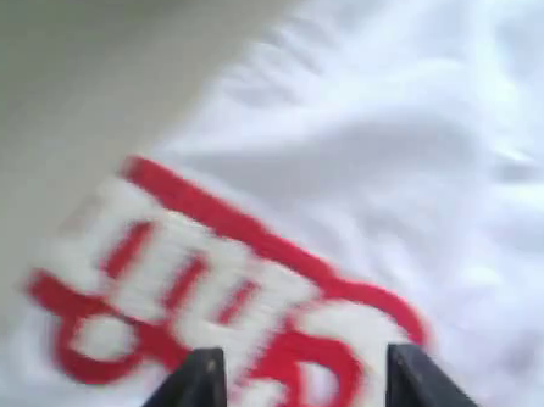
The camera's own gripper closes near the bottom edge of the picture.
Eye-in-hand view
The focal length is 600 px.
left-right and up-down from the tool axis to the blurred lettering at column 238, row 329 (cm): 2.6 left; 5.3 down
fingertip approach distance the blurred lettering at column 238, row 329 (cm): 11.6
